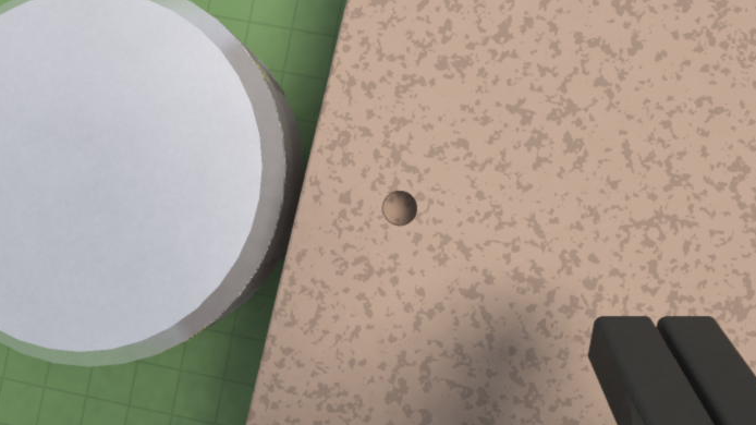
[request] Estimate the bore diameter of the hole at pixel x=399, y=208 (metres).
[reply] ~0.007 m
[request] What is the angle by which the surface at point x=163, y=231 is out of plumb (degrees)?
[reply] ~90°
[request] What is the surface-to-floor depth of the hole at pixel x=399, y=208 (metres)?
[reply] ~0.007 m
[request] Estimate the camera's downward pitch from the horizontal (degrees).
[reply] ~87°
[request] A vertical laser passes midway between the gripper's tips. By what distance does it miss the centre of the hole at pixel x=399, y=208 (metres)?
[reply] ~0.040 m
